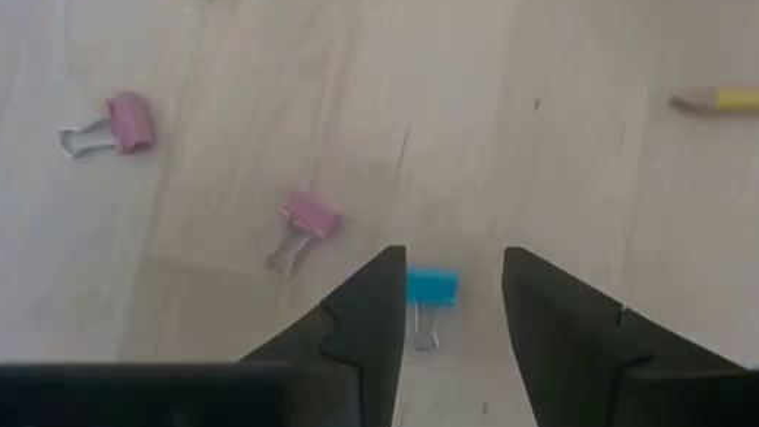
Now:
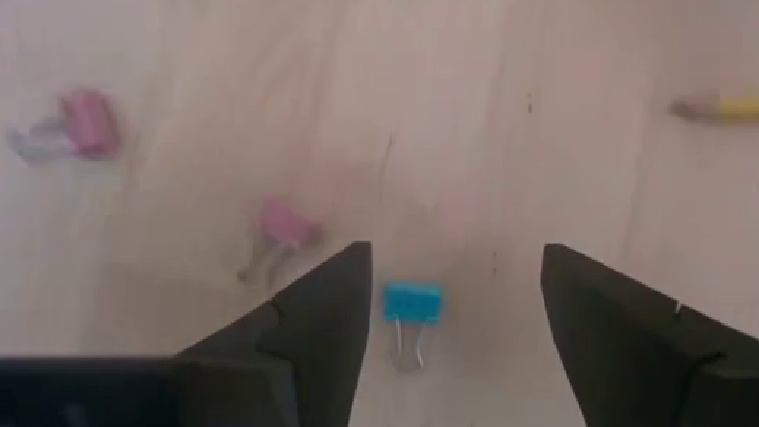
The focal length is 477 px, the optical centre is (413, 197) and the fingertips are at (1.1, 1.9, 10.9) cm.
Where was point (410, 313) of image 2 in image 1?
[427, 296]
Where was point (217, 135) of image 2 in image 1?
[246, 133]
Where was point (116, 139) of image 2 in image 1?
[155, 137]
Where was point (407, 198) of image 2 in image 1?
[422, 190]
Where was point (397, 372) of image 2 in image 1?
[414, 350]
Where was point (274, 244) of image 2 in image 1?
[299, 234]
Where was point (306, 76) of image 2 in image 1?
[326, 78]
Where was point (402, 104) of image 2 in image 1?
[416, 103]
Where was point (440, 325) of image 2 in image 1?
[456, 307]
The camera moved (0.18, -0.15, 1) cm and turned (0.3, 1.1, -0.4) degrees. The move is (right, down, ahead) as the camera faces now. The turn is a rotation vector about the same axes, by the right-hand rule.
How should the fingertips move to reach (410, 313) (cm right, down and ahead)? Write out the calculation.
In image 1: (427, 296)
Lens distortion: small
With the camera's turn undone = (427, 296) rotated by (-0.3, -1.1, 0.4) degrees = (417, 299)
Disparity in y = 299 − 313 = -14 px
Pixels from centre = 299 − 197 = 102 px
Depth = (focal length × move down − pixels from centre × move ahead) / disparity = (477 × (-0.15) − 102 × 1) / (-14) = (-71.55 − 102) / (-14) = -173.55 / (-14) = 12.4 cm
Right of the camera = (x − centre x) × depth / focal length = (410 − 413) × 12.4 / 477 = -0.1 cm
Down from the camera = (y − centre y) × depth / focal length = (313 − 197) × 12.4 / 477 = 3.0 cm
Offset = (right, down, depth) − fingertips = (-0.1, 3.0, 12.4) − (1.1, 1.9, 10.9) = (-1.2, 1.1, 1.5) cm
Between the fingers? maybe
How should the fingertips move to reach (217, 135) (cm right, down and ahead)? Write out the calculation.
In image 1: (246, 133)
Lens distortion: small, but the shift is too small to rely on once the turn is undone
Depth ≈ 12.8 cm
Right of the camera = (x − centre x) × depth / focal length = (217 − 413) × 12.8 / 477 = -5.3 cm
Down from the camera = (y − centre y) × depth / focal length = (135 − 197) × 12.8 / 477 = -1.7 cm
Offset = (right, down, depth) − fingertips = (-5.3, -1.7, 12.8) − (1.1, 1.9, 10.9) = (-6.4, -3.6, 1.9) cm
Between the fingers? no
